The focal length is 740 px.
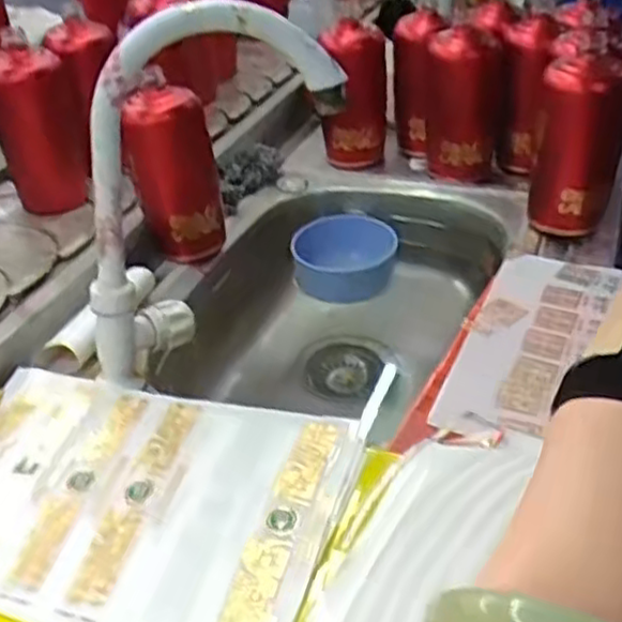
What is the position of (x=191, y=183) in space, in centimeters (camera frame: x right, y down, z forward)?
(-11.9, -12.7, 73.8)

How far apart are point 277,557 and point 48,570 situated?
148 mm

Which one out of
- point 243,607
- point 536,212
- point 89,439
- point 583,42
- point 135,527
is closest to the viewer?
point 243,607

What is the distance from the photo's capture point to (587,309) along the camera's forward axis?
664 millimetres

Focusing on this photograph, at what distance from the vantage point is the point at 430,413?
561 millimetres

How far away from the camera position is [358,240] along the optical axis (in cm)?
81.1

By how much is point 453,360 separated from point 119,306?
0.27m

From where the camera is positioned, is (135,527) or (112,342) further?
(112,342)

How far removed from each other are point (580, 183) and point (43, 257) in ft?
1.86

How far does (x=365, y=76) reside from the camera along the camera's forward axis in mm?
898

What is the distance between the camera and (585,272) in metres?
0.72

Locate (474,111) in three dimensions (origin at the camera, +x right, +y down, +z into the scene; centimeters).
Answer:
(20.0, -24.3, 91.0)

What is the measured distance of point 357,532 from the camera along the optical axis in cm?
47.0

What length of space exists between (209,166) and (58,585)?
1.424 ft

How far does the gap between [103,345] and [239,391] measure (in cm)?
22.7

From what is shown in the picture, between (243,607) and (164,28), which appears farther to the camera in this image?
(164,28)

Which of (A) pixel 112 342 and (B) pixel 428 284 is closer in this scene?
(A) pixel 112 342

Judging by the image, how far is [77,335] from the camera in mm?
621

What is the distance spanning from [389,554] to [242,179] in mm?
551

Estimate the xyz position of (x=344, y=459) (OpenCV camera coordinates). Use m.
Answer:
(0.023, 0.102, 0.511)

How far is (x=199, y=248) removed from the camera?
77.0 centimetres

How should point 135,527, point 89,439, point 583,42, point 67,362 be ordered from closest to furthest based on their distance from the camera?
point 135,527 → point 89,439 → point 67,362 → point 583,42

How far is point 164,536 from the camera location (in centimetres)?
48.6
